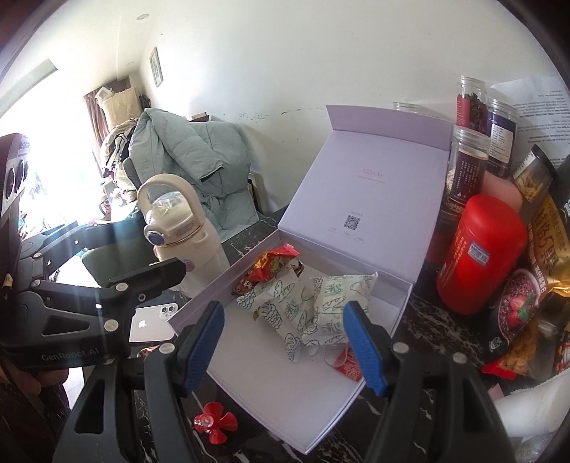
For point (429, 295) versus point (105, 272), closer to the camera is point (429, 295).
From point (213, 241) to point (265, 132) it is 62.9 centimetres.
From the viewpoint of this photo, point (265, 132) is 75.4 centimetres away.
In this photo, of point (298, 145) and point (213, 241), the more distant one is point (298, 145).
